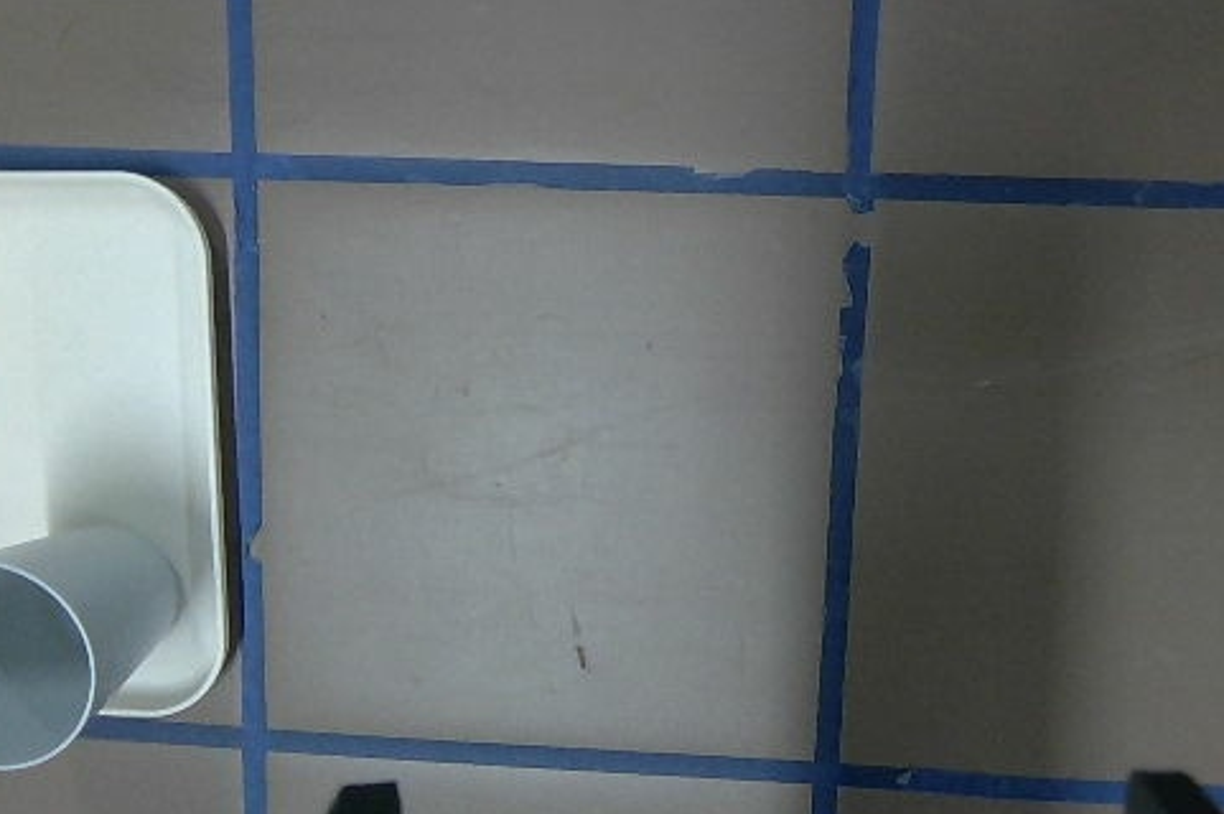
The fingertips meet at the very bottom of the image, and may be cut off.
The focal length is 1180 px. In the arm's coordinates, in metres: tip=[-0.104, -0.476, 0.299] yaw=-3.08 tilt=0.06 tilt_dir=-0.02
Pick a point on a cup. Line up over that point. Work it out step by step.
Cup: at (16, 642)
Spot straight below the gripper: (746, 440)
Offset right in the picture ≈ -0.290 m
Offset up in the picture ≈ -0.072 m
Picture right, in the arm's axes = (cos(yaw), sin(yaw)) = (cos(-3.08), sin(-3.08)) = (-0.998, -0.062)
Picture up, in the arm's axes = (-sin(yaw), cos(yaw)) = (0.062, -0.998)
Move = offset right × picture right + offset up × picture up = -0.290 × (-0.998, -0.062) + (-0.072) × (0.062, -0.998) = (0.285, 0.090) m
Goal = tip + move = (-0.104, -0.476) + (0.285, 0.090) = (0.181, -0.386) m
Length of the move = √(0.285² + 0.090²) = 0.299 m
Lined up to begin with (within 0.02 m)? 0.299 ≥ 0.02, so no
